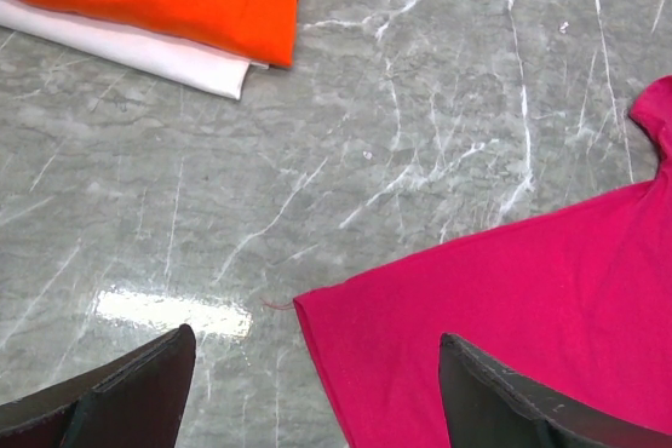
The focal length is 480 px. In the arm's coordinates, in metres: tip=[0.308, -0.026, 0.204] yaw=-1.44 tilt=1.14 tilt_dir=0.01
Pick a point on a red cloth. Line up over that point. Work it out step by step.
Red cloth: pixel (595, 296)
Spot straight below the gripper: (261, 374)
Gap right in the image ≈ 0.276 m
Gap up in the image ≈ 0.071 m
Image right, in the arm's axes = (cos(yaw), sin(yaw)) = (cos(-1.44), sin(-1.44)) = (0.130, -0.991)
Image up, in the arm's axes = (-sin(yaw), cos(yaw)) = (0.991, 0.130)
Move = gap right × image right + gap up × image up = 0.276 × (0.130, -0.991) + 0.071 × (0.991, 0.130) = (0.106, -0.264) m
New position = tip + move = (0.308, -0.026) + (0.106, -0.264) = (0.414, -0.290) m
Length of the move = √(0.106² + (-0.264)²) = 0.284 m
Lined up before the move (within 0.02 m)? 0.284 ≥ 0.02, so no
